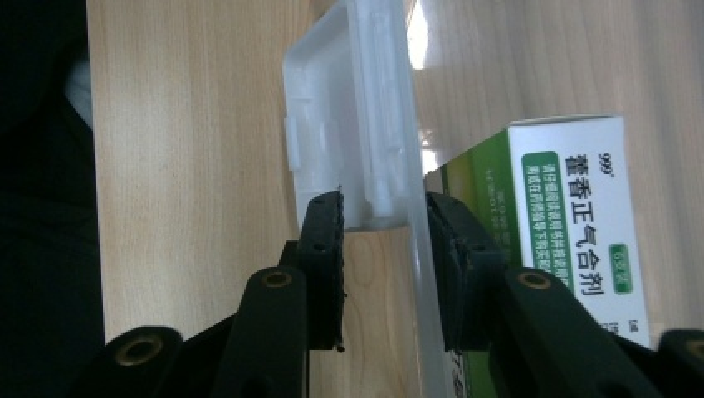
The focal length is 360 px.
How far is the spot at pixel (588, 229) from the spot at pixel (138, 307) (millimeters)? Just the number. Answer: 193
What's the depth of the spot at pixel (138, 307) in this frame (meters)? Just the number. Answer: 0.178
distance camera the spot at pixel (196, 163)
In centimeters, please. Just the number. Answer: 18.3
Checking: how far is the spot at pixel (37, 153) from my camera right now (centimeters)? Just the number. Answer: 23.7
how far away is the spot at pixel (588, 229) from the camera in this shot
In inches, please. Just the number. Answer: 3.4
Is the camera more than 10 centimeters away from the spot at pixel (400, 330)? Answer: Yep
